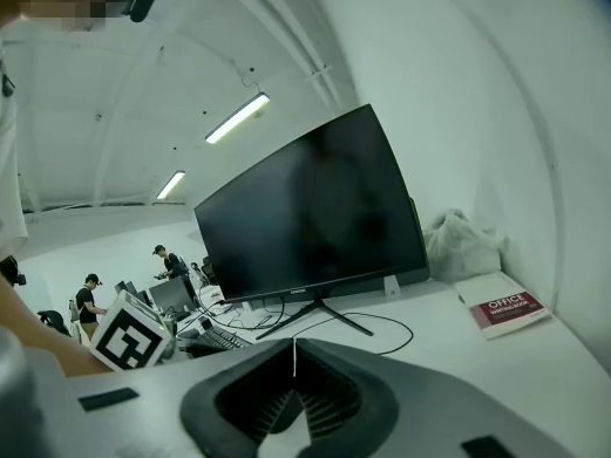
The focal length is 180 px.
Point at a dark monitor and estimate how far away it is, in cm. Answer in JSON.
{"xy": [319, 217], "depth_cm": 38.5}
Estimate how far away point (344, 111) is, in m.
2.465
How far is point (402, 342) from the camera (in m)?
0.280
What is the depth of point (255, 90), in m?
2.067
